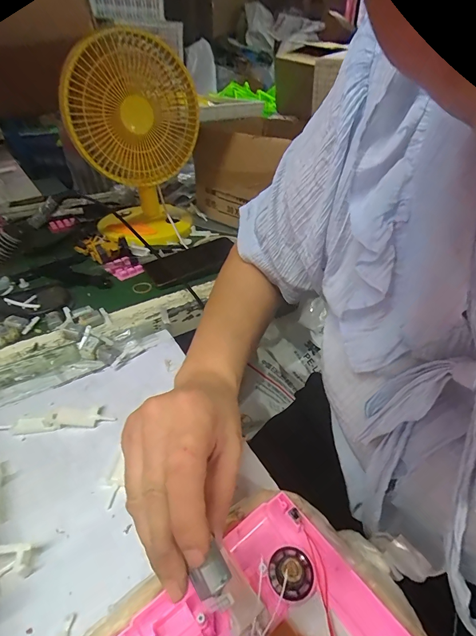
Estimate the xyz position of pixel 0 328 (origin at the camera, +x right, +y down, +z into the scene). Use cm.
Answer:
(-31.2, 1.3, 44.2)

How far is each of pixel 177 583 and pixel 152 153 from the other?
2.011 feet

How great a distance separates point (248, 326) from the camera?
1.140ft

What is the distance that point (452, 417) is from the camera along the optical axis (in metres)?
0.209

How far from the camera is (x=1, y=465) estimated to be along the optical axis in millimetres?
310

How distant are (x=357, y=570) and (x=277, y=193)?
0.306m

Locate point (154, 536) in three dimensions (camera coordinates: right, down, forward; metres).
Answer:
(-0.045, 0.116, 0.179)

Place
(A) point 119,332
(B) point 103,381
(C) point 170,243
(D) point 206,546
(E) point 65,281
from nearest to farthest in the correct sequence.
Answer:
(D) point 206,546 < (B) point 103,381 < (A) point 119,332 < (E) point 65,281 < (C) point 170,243

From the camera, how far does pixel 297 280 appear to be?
347 millimetres

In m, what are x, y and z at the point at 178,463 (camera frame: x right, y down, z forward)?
(-0.030, 0.074, 0.171)

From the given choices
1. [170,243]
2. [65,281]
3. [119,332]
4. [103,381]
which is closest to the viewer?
[103,381]

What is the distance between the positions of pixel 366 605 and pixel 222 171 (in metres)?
0.636

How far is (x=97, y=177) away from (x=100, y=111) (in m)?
1.333

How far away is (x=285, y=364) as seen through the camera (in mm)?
883

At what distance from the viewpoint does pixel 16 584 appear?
24.0 cm

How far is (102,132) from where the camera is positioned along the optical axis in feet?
1.773

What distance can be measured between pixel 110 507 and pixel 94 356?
183 millimetres

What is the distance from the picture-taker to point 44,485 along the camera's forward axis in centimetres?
29.8

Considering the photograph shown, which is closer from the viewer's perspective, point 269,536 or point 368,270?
point 368,270

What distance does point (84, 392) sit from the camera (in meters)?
0.378

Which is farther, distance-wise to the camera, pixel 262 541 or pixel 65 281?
pixel 65 281

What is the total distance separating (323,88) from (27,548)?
1427mm

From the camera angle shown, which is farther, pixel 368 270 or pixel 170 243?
pixel 170 243
